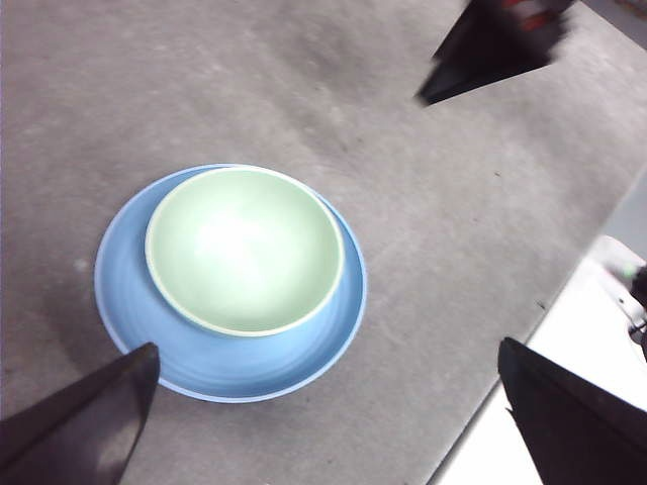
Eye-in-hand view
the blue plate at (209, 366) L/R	left
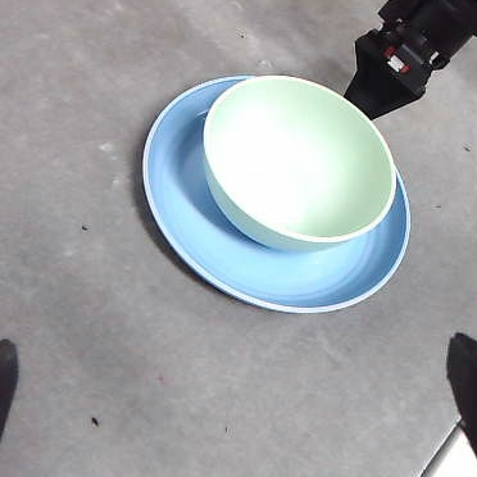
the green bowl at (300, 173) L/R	right
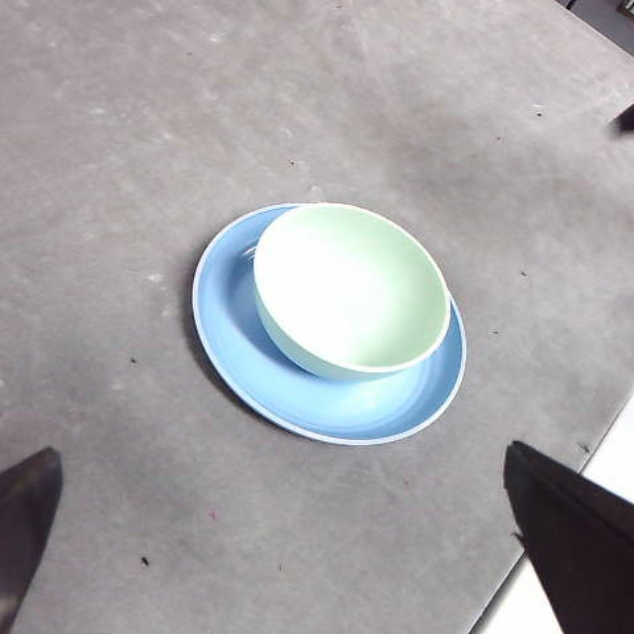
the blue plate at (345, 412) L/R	right
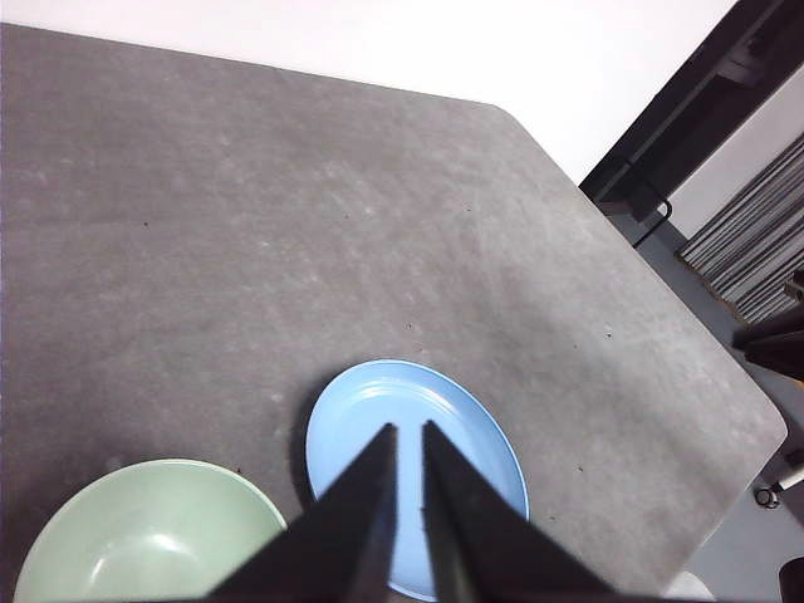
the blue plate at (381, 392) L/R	left
